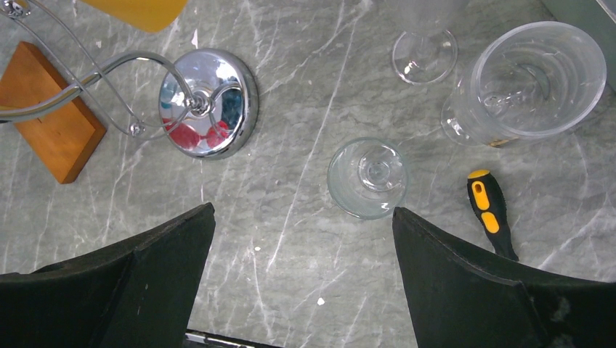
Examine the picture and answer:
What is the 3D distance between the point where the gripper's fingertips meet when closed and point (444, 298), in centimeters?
7.6

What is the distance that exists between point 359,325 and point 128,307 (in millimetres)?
357

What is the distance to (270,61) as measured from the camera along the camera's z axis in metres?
0.40

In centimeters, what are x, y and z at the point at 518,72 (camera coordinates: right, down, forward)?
(12.5, -6.1, 19.0)

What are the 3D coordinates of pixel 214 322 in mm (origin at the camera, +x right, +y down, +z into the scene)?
(-143, 217, 453)

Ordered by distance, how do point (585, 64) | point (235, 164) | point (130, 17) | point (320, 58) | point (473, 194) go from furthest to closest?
point (235, 164), point (320, 58), point (473, 194), point (130, 17), point (585, 64)

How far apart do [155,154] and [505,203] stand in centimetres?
45.5

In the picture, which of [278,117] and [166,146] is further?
[166,146]

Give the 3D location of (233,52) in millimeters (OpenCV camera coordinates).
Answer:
(-105, -158, 412)

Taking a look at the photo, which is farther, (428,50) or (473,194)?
(428,50)

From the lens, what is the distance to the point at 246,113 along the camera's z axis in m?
0.39

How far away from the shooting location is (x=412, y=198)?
35.6cm

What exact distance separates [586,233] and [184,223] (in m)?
0.37

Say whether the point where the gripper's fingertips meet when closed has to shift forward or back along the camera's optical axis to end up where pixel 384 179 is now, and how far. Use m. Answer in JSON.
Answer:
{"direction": "forward", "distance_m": 0.213}

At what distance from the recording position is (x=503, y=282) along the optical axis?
0.06 metres

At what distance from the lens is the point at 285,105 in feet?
1.30

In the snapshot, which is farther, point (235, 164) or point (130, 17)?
point (235, 164)

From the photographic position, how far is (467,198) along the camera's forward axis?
33.9 cm

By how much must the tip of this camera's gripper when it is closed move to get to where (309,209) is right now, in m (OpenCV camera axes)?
(0.000, 0.027, 0.246)

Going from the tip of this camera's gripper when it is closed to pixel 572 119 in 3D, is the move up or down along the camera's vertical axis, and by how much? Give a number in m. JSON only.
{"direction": "up", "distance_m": 0.046}

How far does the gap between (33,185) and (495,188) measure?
0.72 metres

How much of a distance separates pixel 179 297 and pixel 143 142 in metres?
0.42

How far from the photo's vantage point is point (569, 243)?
313 millimetres

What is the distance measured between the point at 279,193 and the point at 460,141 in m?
0.22

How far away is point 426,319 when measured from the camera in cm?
10.3

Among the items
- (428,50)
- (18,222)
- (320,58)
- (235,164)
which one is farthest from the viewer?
(18,222)

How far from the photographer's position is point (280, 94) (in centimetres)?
39.6
